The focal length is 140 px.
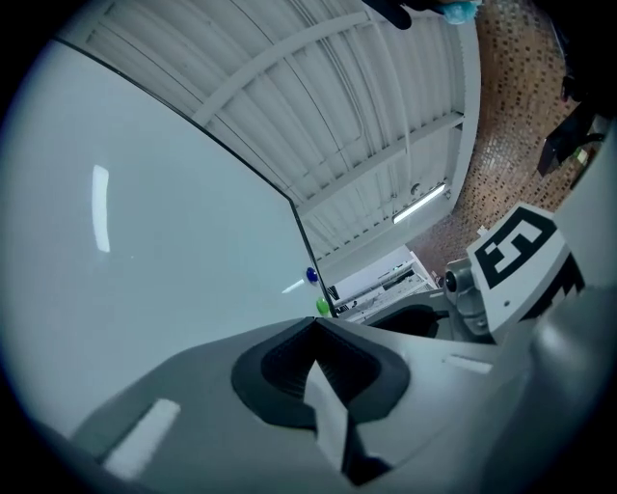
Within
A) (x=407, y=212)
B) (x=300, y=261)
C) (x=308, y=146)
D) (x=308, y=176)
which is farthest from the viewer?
(x=407, y=212)

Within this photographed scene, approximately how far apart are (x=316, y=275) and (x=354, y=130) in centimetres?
178.6

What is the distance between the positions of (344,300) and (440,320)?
296.7 centimetres

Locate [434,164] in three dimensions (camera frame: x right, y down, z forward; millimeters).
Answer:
(2208, -1475, 1968)

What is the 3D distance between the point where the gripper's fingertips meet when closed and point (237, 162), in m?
0.349

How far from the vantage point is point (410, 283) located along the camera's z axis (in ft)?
8.547

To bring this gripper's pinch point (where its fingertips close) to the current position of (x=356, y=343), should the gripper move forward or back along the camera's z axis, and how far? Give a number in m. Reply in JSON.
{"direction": "back", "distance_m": 0.039}

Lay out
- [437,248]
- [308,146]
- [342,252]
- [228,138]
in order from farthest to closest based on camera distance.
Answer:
[437,248] > [342,252] > [308,146] > [228,138]

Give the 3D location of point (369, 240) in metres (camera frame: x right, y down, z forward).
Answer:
(1.220, -0.112, 2.962)

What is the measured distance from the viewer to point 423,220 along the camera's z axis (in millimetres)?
2823

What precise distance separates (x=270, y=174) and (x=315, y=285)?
1.593 m

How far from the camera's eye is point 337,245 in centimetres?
312.4

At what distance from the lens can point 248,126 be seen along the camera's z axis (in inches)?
41.41

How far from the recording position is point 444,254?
3.622 metres

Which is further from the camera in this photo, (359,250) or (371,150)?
(359,250)

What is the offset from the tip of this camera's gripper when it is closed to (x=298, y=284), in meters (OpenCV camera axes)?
(-0.029, 0.007, 0.114)

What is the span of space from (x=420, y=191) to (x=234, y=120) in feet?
10.777

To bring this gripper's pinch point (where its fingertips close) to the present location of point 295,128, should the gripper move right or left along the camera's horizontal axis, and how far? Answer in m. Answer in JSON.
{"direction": "left", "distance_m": 0.169}

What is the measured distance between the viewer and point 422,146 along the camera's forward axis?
162.9cm

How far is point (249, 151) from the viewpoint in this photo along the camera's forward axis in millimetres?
1241

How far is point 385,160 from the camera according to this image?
5.108 ft

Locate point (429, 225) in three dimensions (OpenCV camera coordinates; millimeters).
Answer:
(2696, -477, 2807)

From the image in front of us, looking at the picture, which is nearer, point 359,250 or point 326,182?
point 326,182

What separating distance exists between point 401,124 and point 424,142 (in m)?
0.411

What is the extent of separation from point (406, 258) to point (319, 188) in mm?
4332

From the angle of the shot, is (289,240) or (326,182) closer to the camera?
(289,240)

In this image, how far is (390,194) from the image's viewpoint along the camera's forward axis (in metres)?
2.309
